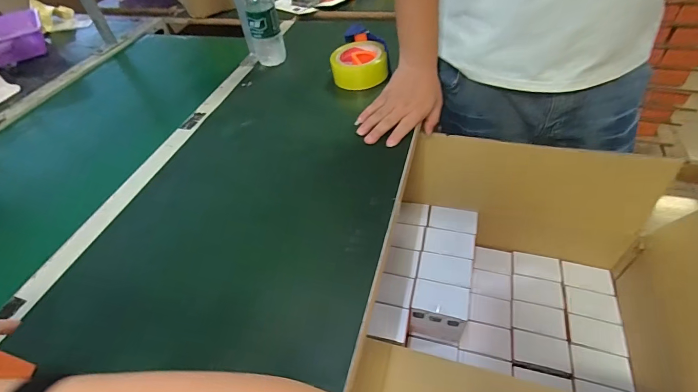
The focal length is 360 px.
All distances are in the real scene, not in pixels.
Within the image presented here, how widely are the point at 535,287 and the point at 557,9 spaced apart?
0.52 meters

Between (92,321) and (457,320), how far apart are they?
53.5cm

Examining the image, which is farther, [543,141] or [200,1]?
[200,1]

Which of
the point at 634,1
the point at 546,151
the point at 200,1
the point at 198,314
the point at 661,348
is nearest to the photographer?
the point at 198,314

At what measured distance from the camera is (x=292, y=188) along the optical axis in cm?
52.4

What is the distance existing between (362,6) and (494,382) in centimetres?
93.5

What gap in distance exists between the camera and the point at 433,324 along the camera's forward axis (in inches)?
25.34

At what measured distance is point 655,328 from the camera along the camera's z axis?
1.981 feet

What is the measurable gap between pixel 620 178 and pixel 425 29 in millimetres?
462

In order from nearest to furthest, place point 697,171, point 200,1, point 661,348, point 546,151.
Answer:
1. point 661,348
2. point 546,151
3. point 200,1
4. point 697,171

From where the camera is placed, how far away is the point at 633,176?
64.6 cm

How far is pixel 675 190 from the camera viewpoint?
128.2 cm

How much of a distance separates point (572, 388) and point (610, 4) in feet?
1.99

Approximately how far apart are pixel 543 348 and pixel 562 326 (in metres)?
0.06

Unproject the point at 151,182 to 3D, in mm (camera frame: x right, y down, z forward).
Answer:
(-310, -21, 559)

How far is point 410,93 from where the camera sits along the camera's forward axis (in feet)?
1.91

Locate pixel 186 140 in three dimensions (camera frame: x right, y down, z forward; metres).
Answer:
(-0.287, -0.098, 0.629)

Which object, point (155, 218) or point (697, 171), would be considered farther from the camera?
point (697, 171)

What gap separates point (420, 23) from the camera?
551 mm

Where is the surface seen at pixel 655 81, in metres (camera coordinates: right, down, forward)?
(1.071, -0.399, 1.244)

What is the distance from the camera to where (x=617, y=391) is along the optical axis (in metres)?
0.64

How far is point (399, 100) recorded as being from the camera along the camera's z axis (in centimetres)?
58.5

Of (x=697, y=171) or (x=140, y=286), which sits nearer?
(x=140, y=286)
